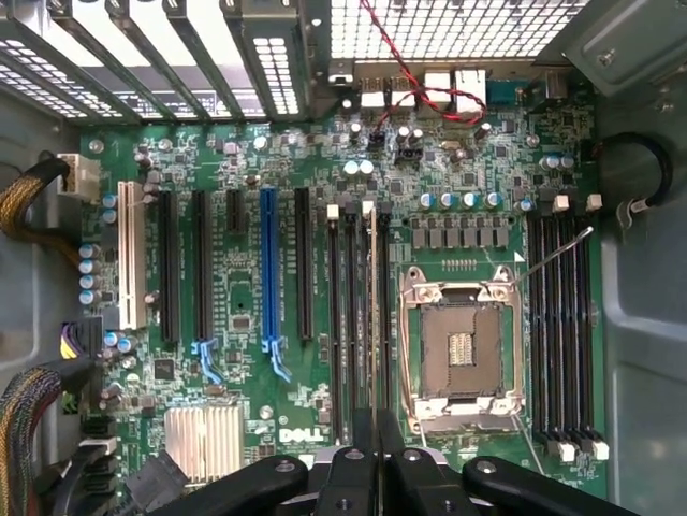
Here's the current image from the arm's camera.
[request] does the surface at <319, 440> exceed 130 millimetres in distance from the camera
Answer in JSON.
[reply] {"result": true}
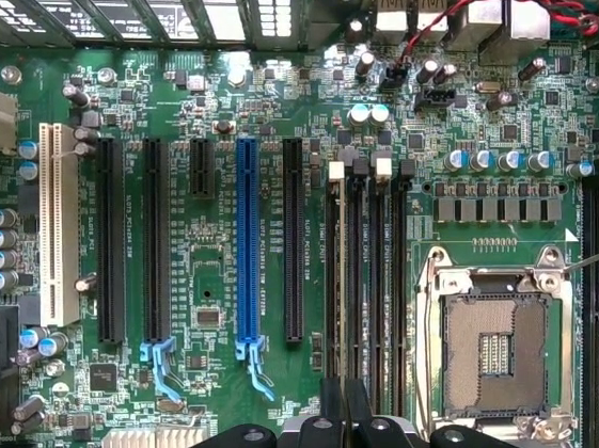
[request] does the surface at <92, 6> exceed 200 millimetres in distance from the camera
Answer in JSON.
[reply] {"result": false}
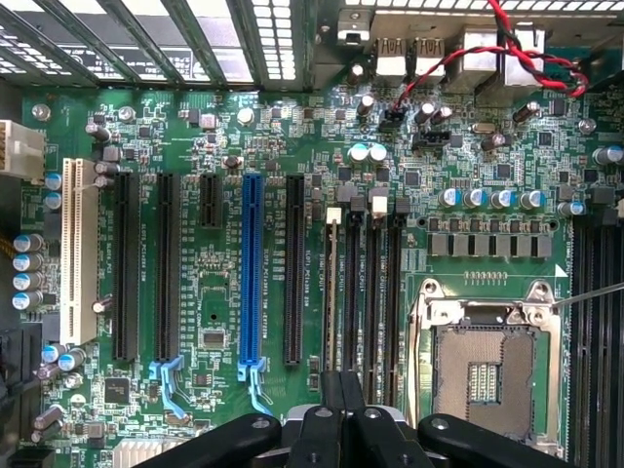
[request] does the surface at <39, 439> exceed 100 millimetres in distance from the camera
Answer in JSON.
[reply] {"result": true}
